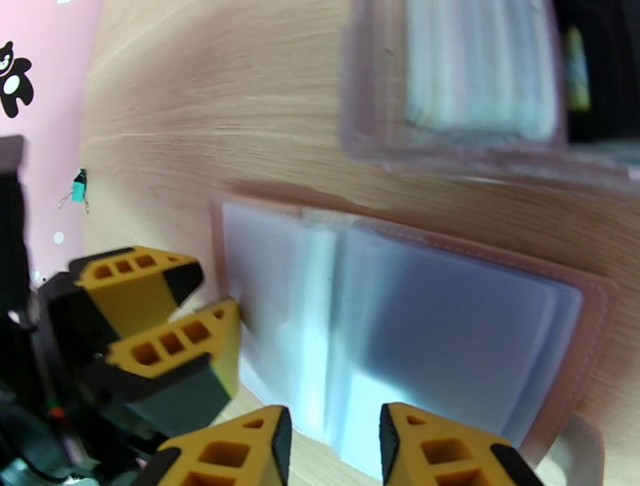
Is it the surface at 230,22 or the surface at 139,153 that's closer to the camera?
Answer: the surface at 230,22
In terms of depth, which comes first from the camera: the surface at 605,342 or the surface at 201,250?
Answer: the surface at 605,342
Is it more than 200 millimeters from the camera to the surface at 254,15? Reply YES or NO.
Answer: NO
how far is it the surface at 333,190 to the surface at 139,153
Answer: 179 millimeters
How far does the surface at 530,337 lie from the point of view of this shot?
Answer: 76 millimeters
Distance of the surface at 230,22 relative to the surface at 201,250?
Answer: 120 millimeters
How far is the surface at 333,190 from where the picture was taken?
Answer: 111 millimeters
